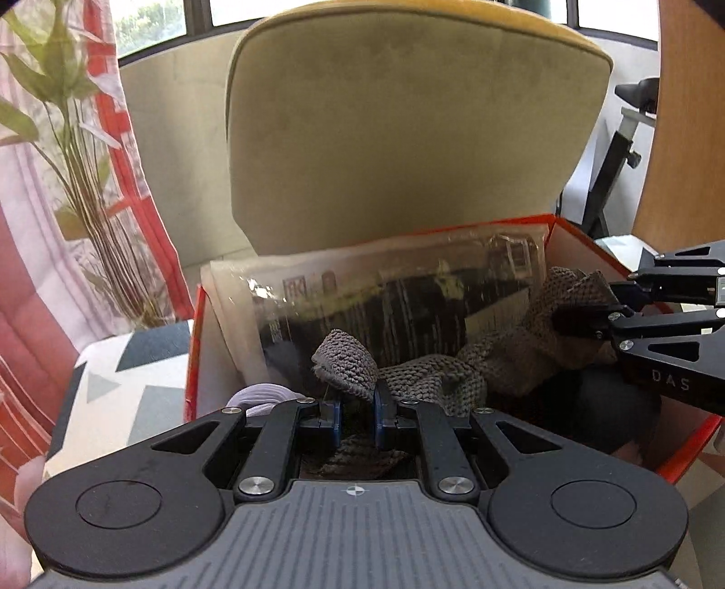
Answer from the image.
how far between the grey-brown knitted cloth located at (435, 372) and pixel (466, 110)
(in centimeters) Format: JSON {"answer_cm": 21.8}
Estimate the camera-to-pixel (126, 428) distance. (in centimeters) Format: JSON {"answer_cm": 26.9}
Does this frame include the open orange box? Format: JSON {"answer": true}
